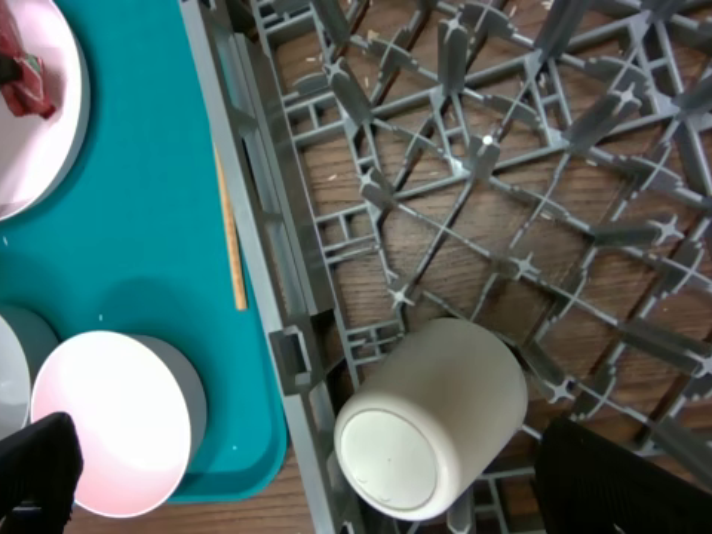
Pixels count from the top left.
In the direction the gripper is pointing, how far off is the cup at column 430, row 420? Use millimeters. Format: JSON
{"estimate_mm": 70}

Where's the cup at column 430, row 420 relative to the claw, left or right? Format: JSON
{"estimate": "right"}

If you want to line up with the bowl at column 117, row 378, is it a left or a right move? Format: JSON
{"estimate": "left"}

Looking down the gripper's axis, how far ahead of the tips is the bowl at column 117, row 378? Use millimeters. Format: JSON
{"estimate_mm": 195}

